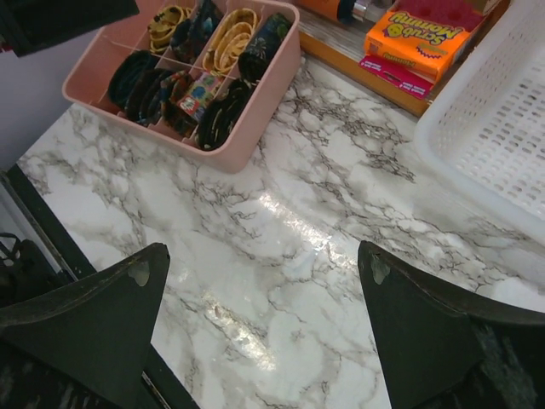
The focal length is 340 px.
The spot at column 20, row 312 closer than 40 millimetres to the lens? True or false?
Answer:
False
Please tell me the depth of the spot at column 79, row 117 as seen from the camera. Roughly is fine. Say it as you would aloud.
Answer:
Five hundred ninety-one millimetres
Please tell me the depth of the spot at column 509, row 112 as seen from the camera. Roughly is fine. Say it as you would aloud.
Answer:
Four hundred six millimetres
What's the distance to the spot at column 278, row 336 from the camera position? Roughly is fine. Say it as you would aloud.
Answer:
Three hundred ninety-six millimetres
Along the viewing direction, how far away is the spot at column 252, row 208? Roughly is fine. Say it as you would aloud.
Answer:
Four hundred fifty-five millimetres
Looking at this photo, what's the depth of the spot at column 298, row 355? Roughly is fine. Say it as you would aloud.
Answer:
Three hundred eighty-five millimetres
